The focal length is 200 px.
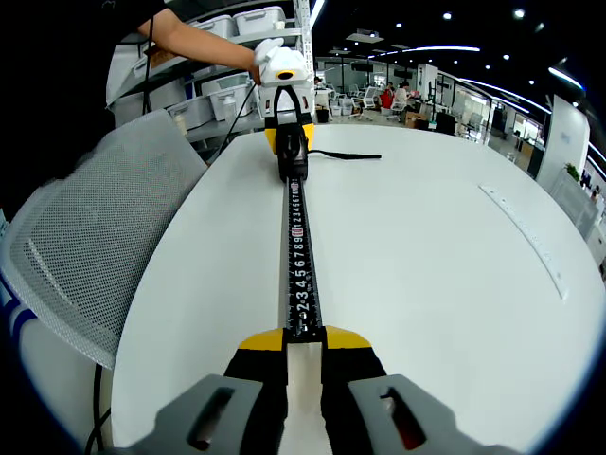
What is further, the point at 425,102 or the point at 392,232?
the point at 425,102

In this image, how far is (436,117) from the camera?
126.51 inches

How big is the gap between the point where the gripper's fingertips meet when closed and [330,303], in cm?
3.5

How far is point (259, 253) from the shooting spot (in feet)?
0.66

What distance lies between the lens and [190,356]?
12.0cm

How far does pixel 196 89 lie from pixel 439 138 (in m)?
2.90

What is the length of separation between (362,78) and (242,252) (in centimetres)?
624.5

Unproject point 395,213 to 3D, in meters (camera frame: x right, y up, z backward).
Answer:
(0.113, 0.027, -0.237)

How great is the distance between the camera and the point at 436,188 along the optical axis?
28.5cm

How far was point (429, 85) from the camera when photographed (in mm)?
3203

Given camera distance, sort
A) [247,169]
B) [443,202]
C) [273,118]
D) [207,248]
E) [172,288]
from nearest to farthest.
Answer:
[172,288], [207,248], [443,202], [273,118], [247,169]

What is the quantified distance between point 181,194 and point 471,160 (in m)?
0.75

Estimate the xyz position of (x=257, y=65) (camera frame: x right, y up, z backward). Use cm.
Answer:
(-9.0, 30.5, -25.8)

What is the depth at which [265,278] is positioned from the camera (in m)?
0.18

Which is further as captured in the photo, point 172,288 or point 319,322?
point 172,288

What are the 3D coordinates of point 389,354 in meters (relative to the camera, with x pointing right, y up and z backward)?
(0.061, -0.088, -0.119)

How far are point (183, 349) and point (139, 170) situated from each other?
289 mm

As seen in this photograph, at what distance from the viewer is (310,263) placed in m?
0.17

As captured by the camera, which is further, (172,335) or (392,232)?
(392,232)

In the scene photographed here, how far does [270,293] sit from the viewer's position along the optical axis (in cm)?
16.6

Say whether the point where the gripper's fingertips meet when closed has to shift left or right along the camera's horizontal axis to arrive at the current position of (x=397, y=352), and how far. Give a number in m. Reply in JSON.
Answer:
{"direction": "right", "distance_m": 0.063}

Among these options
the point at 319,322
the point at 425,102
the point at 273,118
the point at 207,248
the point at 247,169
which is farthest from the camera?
the point at 425,102

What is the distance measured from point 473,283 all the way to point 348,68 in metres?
6.27

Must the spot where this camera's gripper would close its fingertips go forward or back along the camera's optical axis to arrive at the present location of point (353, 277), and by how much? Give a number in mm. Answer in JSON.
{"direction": "forward", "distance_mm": 48}

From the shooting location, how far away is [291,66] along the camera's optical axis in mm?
219

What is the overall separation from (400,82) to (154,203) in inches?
256.25

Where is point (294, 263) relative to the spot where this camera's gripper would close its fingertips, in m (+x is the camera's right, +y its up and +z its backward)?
(-0.014, 0.037, -0.041)
